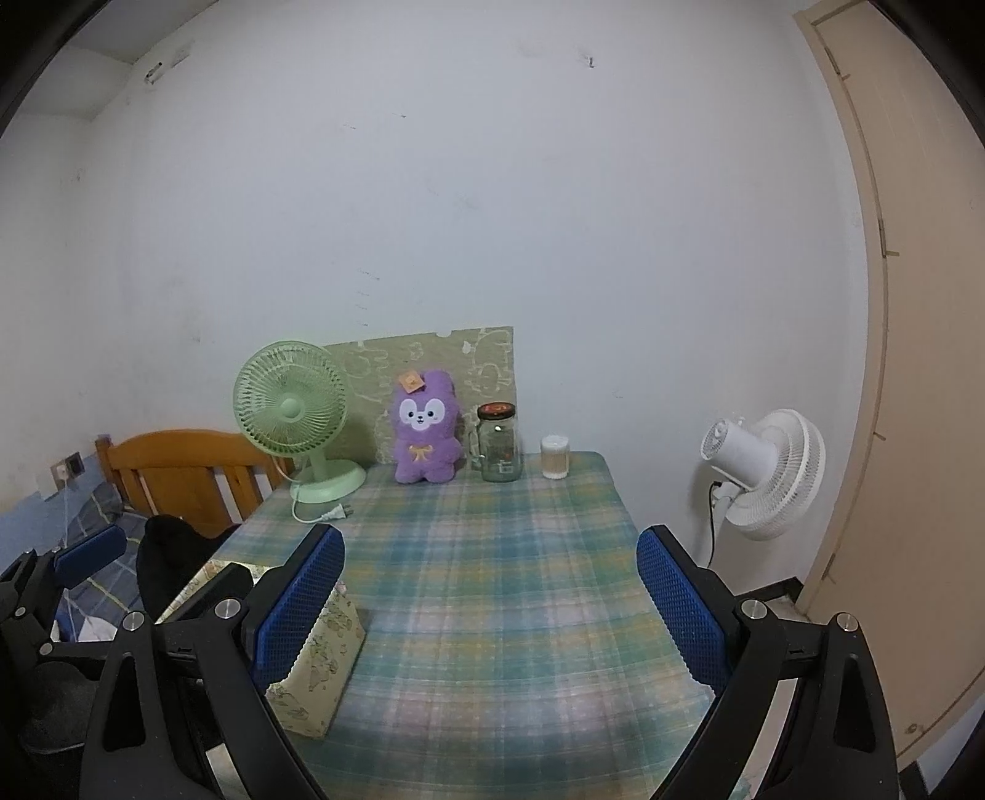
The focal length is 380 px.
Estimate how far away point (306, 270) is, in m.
0.71
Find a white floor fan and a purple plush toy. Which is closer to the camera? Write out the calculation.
White floor fan: at (771, 462), depth ≈ 61.0 cm
Purple plush toy: at (425, 451), depth ≈ 72.3 cm
Compare the depths: 61.0 < 72.3
Closer to the camera: white floor fan
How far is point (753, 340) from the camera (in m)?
0.73
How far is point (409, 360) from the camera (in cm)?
77.9
